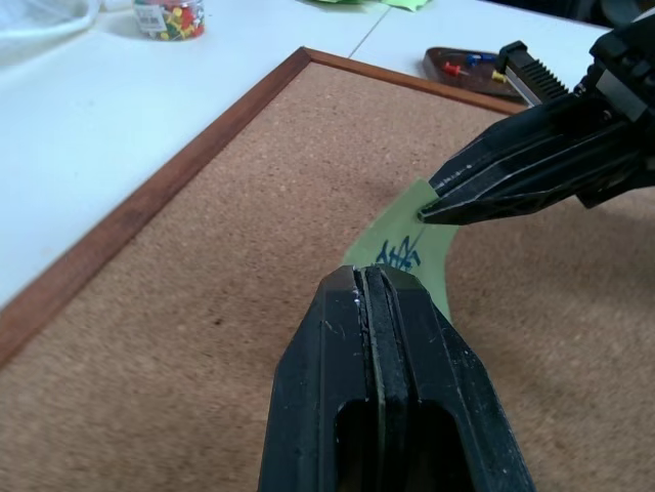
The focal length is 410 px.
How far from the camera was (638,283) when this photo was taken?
19.3 centimetres

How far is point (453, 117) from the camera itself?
0.286 meters

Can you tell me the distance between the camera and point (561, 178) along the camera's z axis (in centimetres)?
13.1

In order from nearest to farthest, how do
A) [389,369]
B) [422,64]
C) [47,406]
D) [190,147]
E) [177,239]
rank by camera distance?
[389,369], [47,406], [177,239], [190,147], [422,64]

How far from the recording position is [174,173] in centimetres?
20.5

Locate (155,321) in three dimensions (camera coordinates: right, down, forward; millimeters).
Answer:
(-64, 27, 150)

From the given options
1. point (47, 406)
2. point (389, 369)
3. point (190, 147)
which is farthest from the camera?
point (190, 147)

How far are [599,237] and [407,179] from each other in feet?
0.346

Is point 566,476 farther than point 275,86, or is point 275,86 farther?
point 275,86

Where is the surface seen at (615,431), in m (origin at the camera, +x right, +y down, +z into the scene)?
(0.102, 0.065, 0.141)

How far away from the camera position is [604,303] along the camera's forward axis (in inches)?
7.15

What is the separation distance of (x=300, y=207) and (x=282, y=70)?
15.4cm

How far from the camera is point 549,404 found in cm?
14.5

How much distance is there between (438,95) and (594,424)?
0.804ft

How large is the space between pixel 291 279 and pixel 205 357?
0.154 feet

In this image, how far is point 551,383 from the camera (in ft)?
0.496

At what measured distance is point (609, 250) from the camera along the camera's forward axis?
207 millimetres

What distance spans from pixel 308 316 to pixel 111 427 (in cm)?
9.0

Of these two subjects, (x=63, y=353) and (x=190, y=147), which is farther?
(x=190, y=147)

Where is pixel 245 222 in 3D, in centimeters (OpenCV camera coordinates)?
(-3.8, -1.2, 19.0)

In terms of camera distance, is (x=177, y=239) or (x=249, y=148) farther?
(x=249, y=148)

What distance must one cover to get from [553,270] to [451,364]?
0.157 meters

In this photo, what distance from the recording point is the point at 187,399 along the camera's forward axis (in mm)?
132
